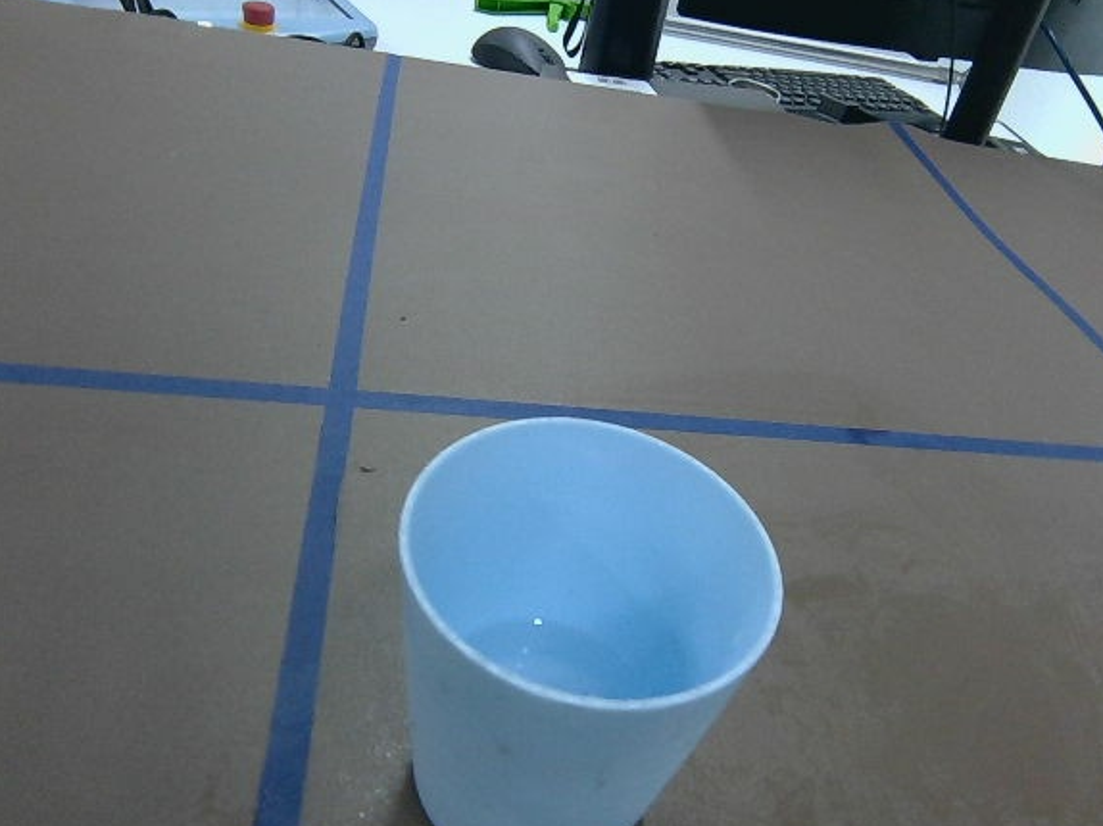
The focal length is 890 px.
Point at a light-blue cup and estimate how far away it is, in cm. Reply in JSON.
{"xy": [592, 577], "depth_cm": 23.3}
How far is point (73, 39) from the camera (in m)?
0.55
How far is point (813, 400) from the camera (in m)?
0.39
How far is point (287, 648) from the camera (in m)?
0.24
